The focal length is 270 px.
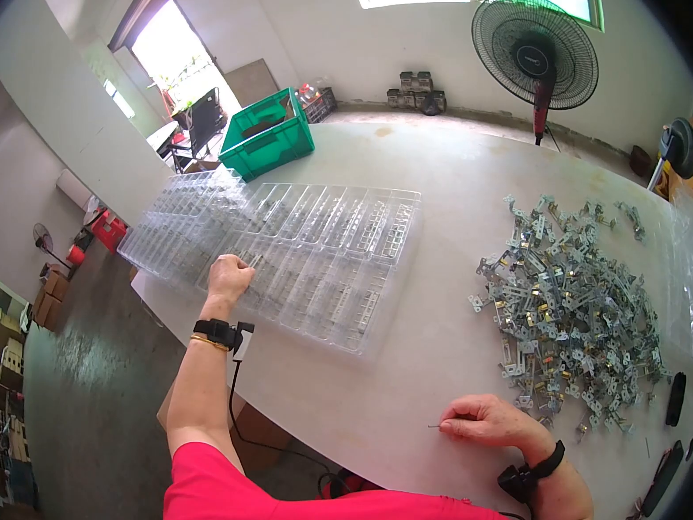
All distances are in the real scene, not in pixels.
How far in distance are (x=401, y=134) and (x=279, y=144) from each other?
0.399 meters

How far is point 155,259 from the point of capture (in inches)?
23.79

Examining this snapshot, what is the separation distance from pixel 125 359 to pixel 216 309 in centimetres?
240.8

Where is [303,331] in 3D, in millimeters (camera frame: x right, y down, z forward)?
(-70, 119, 437)

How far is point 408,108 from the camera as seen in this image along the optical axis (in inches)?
97.35

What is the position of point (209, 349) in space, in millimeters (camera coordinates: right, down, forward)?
(-204, 133, 355)

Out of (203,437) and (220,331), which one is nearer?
(203,437)

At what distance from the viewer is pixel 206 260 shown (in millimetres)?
641

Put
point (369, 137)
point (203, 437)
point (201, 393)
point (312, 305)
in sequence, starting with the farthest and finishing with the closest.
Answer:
point (369, 137), point (312, 305), point (201, 393), point (203, 437)

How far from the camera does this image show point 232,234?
66.5 cm

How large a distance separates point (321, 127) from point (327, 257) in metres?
0.656

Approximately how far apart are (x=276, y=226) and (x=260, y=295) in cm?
18.3

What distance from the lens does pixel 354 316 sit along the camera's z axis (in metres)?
0.459

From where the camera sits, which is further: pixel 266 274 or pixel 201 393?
pixel 266 274

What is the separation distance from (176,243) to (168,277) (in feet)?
0.316

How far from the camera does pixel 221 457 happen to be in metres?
0.236

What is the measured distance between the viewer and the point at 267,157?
2.815 ft

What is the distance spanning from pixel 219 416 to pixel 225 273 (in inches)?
9.32

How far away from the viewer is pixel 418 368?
42.0 cm

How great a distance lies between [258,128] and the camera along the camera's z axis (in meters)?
1.130

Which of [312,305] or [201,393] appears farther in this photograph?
[312,305]

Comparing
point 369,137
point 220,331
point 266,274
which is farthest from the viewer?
point 369,137

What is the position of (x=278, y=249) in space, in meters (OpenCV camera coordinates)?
(-0.148, -0.023, 0.584)
